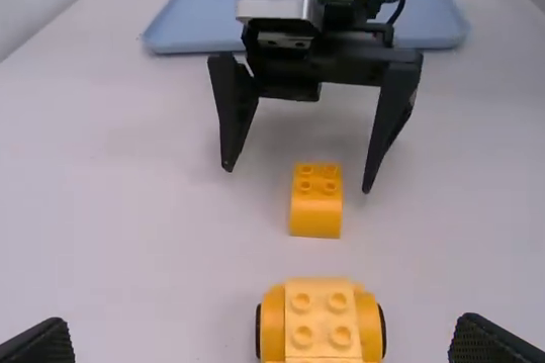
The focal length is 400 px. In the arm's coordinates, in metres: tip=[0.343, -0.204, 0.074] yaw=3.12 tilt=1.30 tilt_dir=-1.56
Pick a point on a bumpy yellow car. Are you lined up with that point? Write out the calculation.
Bumpy yellow car: pixel (323, 354)
Spot straight below the gripper: below the picture
Gap right in the picture ≈ 0.016 m
Gap up in the picture ≈ 0.030 m
Picture right, in the arm's axes = (cos(yaw), sin(yaw)) = (cos(3.12), sin(3.12)) = (-1.000, 0.022)
Picture up, in the arm's axes = (-sin(yaw), cos(yaw)) = (-0.022, -1.000)
Move = gap right × picture right + gap up × picture up = 0.016 × (-1.000, 0.022) + 0.030 × (-0.022, -1.000) = (-0.017, -0.030) m
New position = tip + move = (0.343, -0.204) + (-0.017, -0.030) = (0.326, -0.234) m
Length of the move = √((-0.017)² + (-0.030)²) = 0.034 m
Lined up (within 0.02 m)? 0.034 ≥ 0.02, so no
